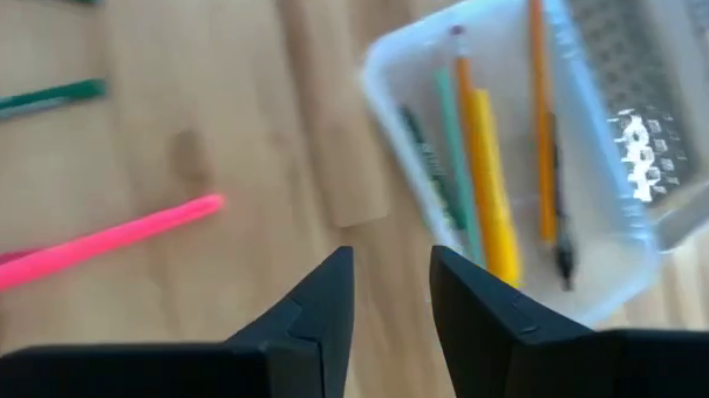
Input: Depth estimate for the spot at pixel <245, 226>, please. In cm, please.
Output: ~21.4 centimetres.
Input: Now find how far the spot at pixel <294, 234> is from the spot at pixel <415, 76>. In cm, please.
Output: ~12.4 centimetres.
Input: Nearer to camera: the spot at pixel <627, 5>, or the spot at pixel <294, 234>?
Output: The spot at pixel <294, 234>.
